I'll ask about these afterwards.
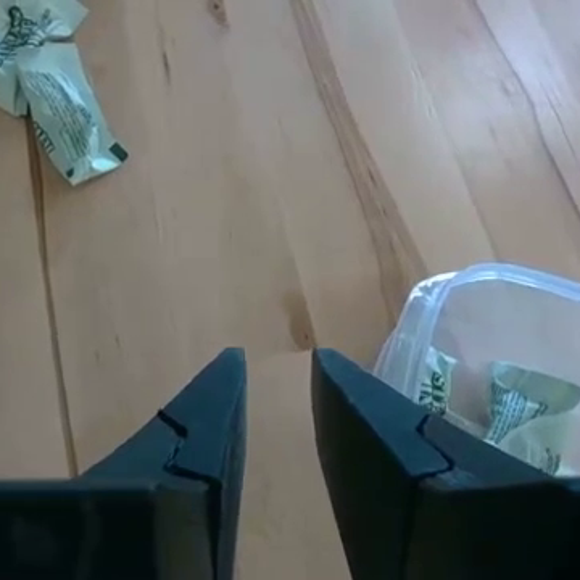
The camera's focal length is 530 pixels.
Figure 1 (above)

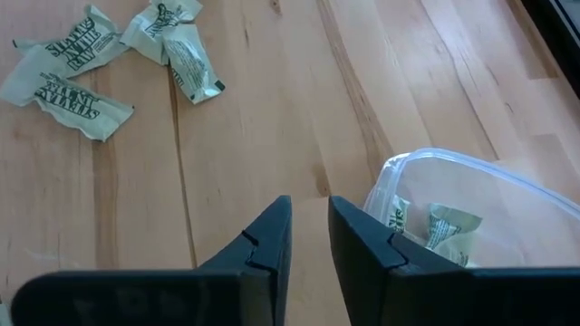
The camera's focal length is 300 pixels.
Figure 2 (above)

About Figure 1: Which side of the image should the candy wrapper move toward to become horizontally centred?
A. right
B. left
A.
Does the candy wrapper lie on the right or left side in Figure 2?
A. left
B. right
A.
